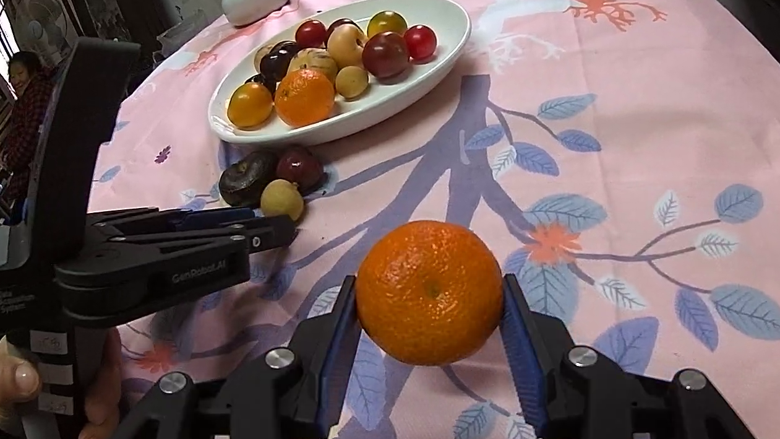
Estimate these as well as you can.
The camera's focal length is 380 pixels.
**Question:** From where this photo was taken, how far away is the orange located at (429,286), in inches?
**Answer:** Looks like 4.0 inches.

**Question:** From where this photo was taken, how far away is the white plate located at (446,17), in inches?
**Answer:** Looks like 13.4 inches.

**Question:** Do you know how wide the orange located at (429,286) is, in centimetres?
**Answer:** Approximately 4.3 centimetres.

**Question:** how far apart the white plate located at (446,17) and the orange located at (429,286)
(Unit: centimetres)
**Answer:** Around 30.8 centimetres.

